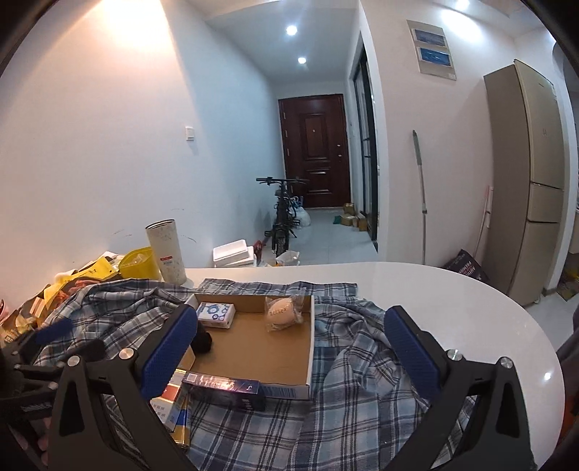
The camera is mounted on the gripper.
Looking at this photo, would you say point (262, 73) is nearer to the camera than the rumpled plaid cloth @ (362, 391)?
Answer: no
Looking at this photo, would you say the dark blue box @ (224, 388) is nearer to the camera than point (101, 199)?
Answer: yes
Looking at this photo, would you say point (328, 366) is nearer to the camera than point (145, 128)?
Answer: yes
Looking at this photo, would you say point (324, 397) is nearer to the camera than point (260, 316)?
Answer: yes
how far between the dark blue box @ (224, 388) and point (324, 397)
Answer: 11.7 centimeters
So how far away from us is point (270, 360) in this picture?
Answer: 29.9 centimeters
